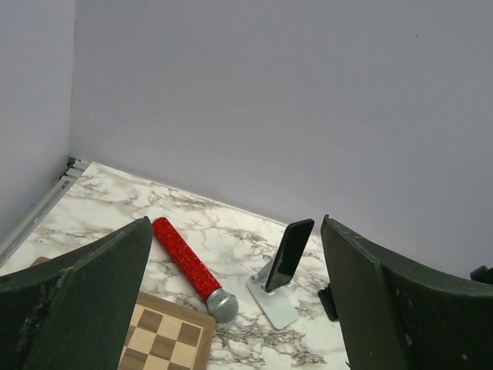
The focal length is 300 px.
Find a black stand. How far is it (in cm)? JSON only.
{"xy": [326, 296], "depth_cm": 64.5}
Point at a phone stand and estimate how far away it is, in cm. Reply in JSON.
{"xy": [274, 304], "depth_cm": 58.1}
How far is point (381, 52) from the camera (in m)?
0.55
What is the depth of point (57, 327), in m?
0.08
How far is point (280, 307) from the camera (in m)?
0.58
